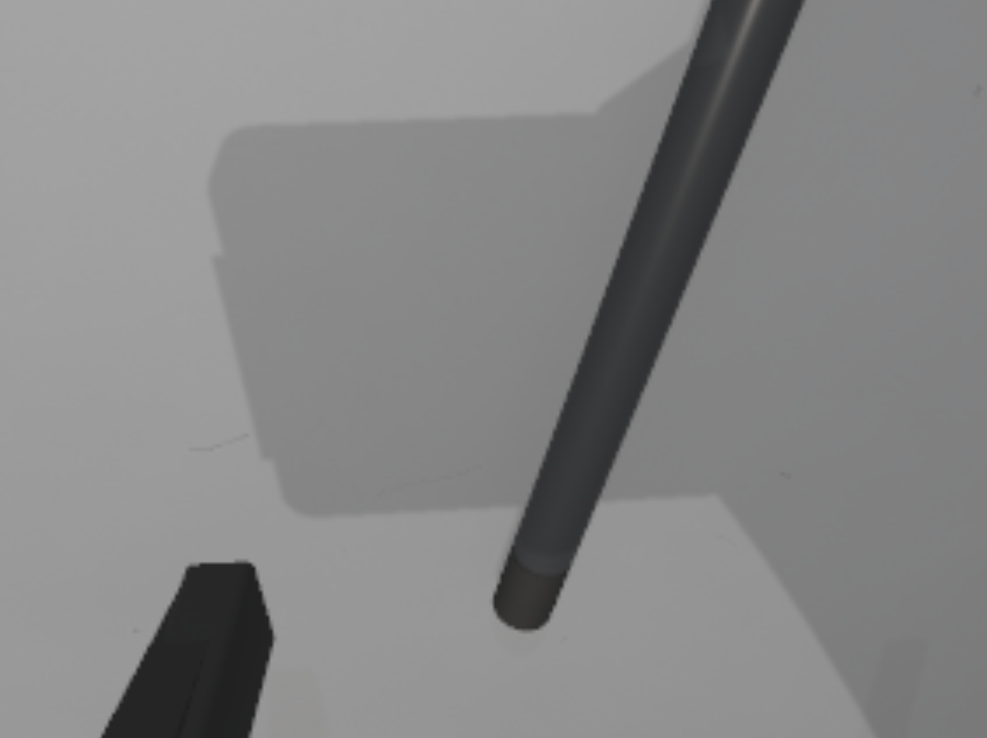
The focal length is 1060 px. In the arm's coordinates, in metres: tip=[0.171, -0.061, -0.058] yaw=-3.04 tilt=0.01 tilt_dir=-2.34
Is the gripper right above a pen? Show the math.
Pen: pixel (694, 159)
Spot straight below the gripper: (639, 405)
Gap right in the picture ≈ 0.006 m
Gap up in the picture ≈ 0.046 m
Picture right, in the arm's axes = (cos(yaw), sin(yaw)) = (cos(-3.04), sin(-3.04)) = (-0.995, -0.101)
Picture up, in the arm's axes = (-sin(yaw), cos(yaw)) = (0.101, -0.995)
Move = gap right · picture right + gap up · picture up = 0.006 · (-0.995, -0.101) + 0.046 · (0.101, -0.995) = (-0.001, -0.046) m
Goal = tip + move = (0.171, -0.061) + (-0.001, -0.046) = (0.170, -0.107) m
Length of the move = √((-0.001)² + (-0.046)²) = 0.046 m
Lined up (within 0.02 m)? 0.046 ≥ 0.02, so no
